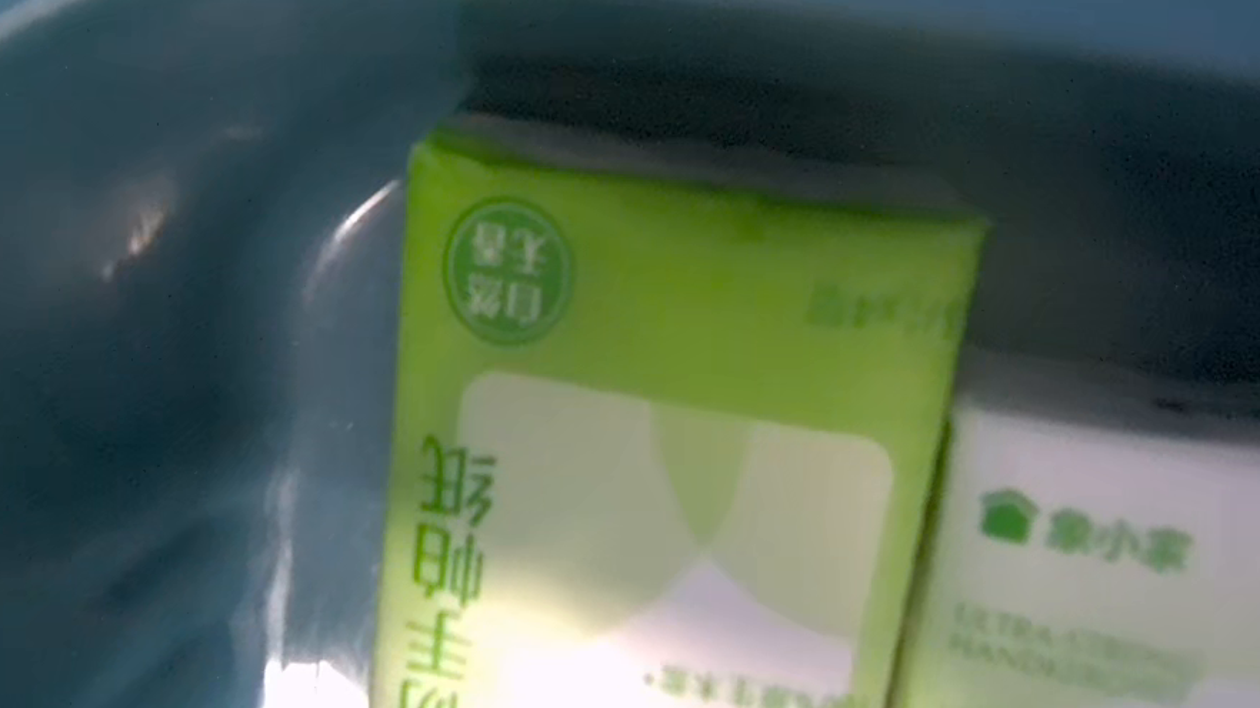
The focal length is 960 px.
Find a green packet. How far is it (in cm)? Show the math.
Position in the image: (676, 351)
Edge pixels: (389, 488), (910, 577)
Apparent size = √((910 - 389)² + (577 - 488)²) = 529 px
True size ≈ 4.8 cm
Distance = focal length × true size / apparent size = 960 × 4.8 / 529 = 8.7 cm
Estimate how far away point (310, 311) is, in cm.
11.8
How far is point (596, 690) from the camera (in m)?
0.092
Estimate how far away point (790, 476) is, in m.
0.086
